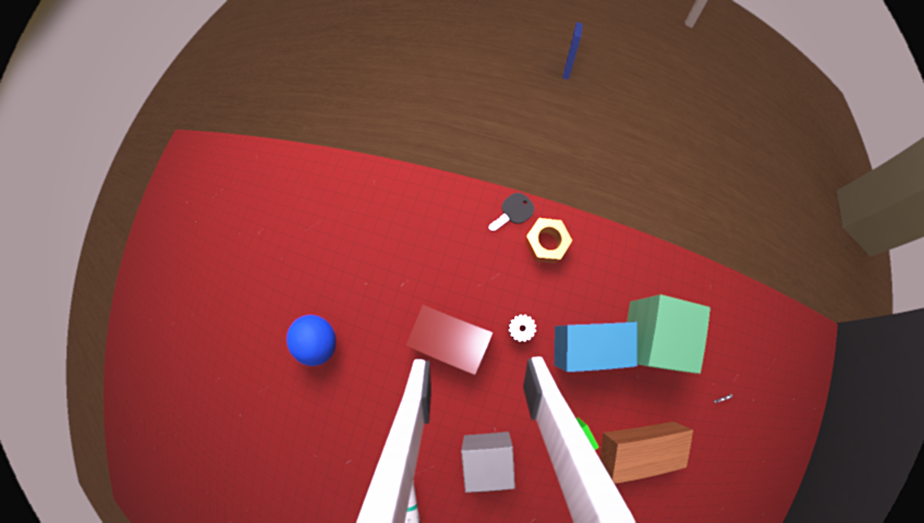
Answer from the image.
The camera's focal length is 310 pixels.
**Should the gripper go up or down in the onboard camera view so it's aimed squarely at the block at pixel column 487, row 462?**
Down.

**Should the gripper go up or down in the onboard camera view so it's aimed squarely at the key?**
Up.

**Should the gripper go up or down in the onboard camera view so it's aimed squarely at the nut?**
Up.

